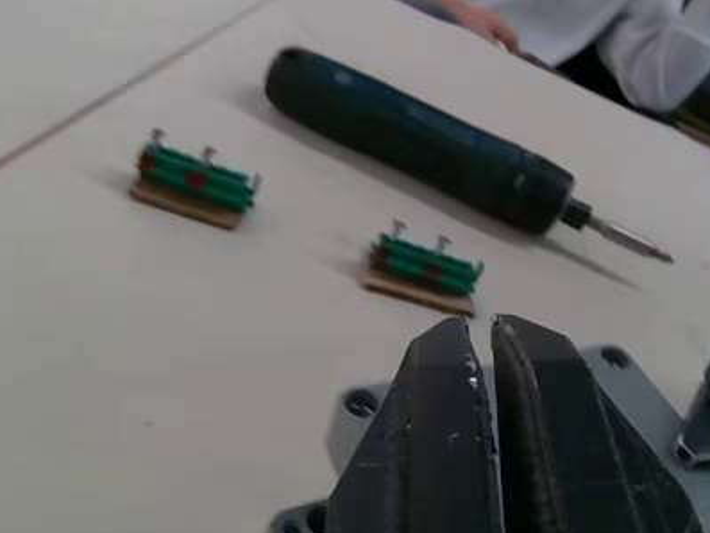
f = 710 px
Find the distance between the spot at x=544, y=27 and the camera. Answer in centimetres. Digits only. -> 99.2
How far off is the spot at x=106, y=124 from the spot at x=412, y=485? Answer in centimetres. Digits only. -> 29.3
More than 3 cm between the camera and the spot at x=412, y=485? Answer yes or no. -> Yes
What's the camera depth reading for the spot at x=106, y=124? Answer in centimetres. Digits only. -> 32.0
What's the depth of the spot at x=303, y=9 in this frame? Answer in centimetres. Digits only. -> 51.8
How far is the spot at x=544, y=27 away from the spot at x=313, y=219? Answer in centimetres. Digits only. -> 80.2
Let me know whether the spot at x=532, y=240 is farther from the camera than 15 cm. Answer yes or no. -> Yes
